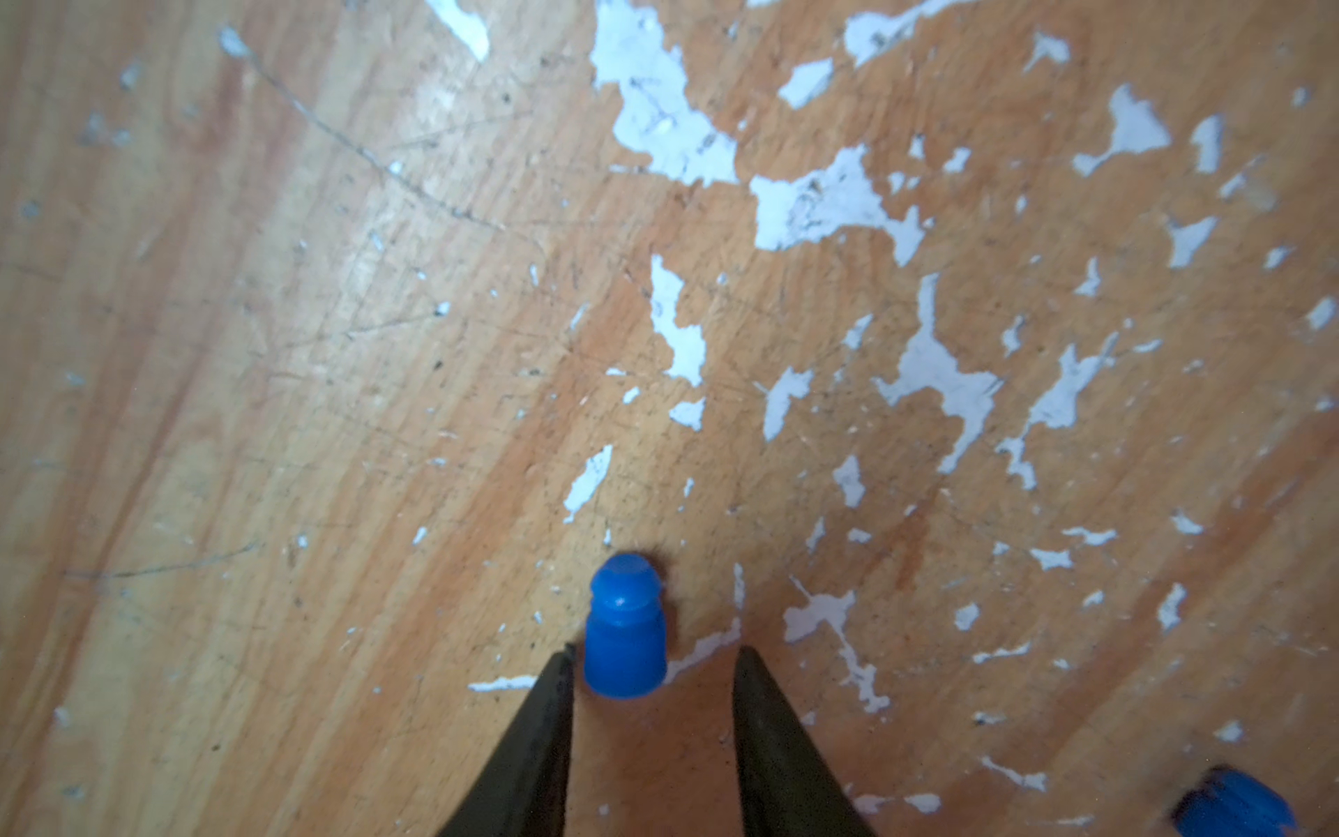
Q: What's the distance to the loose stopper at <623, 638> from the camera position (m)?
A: Depth: 0.088 m.
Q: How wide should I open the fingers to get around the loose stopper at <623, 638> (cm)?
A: It measures about 1.6 cm.
